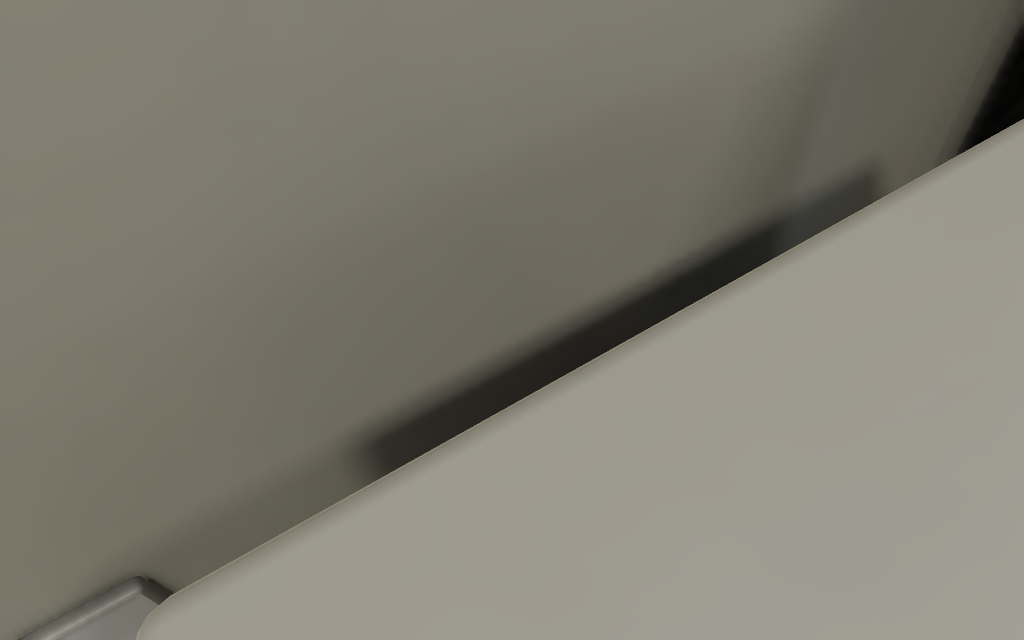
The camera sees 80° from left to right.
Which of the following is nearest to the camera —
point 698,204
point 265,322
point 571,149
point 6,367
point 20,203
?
point 20,203

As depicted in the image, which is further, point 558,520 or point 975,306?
point 975,306

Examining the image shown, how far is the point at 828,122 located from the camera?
0.946ft

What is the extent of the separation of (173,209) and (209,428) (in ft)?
0.273

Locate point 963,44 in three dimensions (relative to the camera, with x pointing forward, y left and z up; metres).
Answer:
(0.309, -0.227, 0.138)

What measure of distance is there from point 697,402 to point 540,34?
0.399 ft

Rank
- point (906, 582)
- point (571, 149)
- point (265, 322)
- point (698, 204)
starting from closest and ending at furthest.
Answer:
1. point (906, 582)
2. point (265, 322)
3. point (571, 149)
4. point (698, 204)

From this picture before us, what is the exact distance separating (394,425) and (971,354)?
200 millimetres

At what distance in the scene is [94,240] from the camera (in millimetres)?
151

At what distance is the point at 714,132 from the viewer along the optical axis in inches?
9.82

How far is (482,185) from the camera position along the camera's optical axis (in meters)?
0.204

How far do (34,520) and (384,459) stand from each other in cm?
12.1

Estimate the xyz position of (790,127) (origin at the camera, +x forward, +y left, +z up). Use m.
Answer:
(0.275, -0.125, 0.086)

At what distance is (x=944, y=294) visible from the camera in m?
0.127

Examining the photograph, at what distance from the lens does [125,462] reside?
0.197 metres

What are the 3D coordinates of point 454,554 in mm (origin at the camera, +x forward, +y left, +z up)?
(101, 9, -38)

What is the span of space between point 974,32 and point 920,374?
0.956 ft

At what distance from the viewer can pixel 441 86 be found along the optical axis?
0.174 metres

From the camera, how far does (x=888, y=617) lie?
8.8cm

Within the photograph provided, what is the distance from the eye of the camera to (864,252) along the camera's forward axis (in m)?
0.137

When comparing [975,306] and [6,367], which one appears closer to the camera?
[975,306]

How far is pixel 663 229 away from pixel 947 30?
173 mm

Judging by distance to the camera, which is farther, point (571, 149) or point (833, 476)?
point (571, 149)
